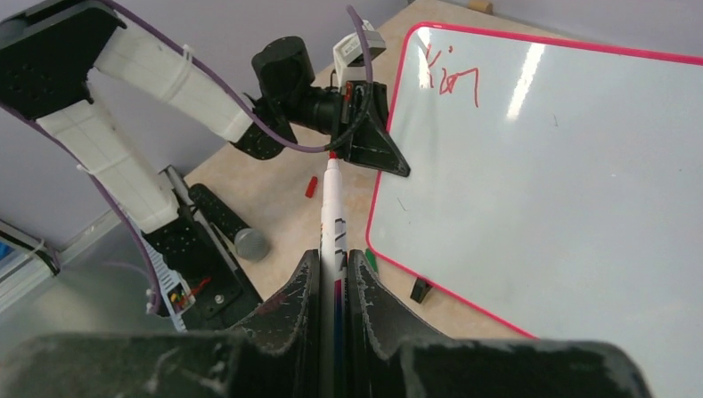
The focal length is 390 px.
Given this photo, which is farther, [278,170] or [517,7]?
[517,7]

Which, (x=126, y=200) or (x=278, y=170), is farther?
(x=278, y=170)

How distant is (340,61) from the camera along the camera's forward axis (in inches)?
18.03

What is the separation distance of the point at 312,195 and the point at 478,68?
1.163 ft

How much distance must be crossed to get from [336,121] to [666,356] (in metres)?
0.416

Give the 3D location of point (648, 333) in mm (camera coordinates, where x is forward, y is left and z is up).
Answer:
(358, -279, -127)

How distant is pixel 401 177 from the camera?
487 mm

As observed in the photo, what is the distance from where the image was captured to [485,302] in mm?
449

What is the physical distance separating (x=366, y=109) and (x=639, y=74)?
0.266 meters

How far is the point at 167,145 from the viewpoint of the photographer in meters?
0.818

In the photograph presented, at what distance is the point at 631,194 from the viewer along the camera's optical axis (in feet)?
1.140

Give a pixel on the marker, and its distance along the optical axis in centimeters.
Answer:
(331,203), 15.6 centimeters

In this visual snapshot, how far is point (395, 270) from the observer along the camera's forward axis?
0.539 metres

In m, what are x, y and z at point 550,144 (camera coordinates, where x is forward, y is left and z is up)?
(0.380, -0.196, 0.054)

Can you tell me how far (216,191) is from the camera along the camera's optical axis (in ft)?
2.458

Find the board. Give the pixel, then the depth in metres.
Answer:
(551,166), 0.383 metres

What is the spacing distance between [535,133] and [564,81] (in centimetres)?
5.3

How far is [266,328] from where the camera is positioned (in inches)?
2.91
